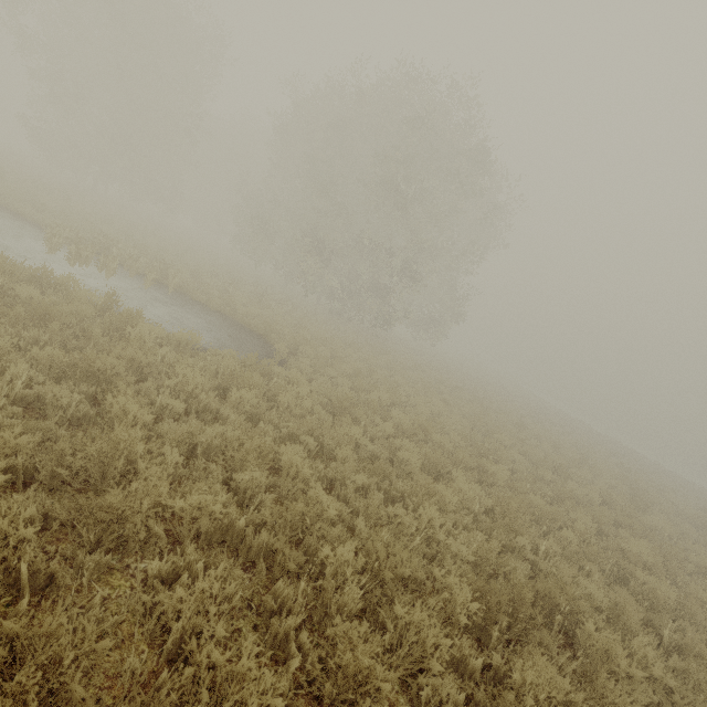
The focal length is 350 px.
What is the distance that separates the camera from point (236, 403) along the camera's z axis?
650cm

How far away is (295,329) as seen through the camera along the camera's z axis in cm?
1586

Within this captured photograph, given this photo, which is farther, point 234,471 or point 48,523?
point 234,471

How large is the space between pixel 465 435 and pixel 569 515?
3306 mm

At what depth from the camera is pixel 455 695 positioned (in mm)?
3189

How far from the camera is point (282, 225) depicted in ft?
82.5

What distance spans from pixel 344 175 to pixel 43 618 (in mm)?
25826

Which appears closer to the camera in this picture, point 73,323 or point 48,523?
point 48,523

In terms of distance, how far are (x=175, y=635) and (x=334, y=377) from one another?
9.25 m

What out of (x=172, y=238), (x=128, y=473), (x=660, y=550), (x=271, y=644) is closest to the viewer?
(x=271, y=644)

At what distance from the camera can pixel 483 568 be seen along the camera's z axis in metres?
5.38

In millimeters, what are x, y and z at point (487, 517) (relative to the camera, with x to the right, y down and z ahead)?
(2615, 3196, 6887)

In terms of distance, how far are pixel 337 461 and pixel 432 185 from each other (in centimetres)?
2093

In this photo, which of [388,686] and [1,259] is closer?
[388,686]

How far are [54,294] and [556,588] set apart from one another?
36.2ft

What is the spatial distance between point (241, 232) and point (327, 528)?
31925 mm

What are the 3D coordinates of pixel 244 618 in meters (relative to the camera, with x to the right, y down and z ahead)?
(-1.03, 2.49, 3.33)

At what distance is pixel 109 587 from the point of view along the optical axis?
306 cm

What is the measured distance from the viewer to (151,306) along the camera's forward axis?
11.0 meters

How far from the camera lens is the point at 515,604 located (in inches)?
184

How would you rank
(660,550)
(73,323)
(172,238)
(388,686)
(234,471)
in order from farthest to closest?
(172,238) > (660,550) > (73,323) > (234,471) > (388,686)
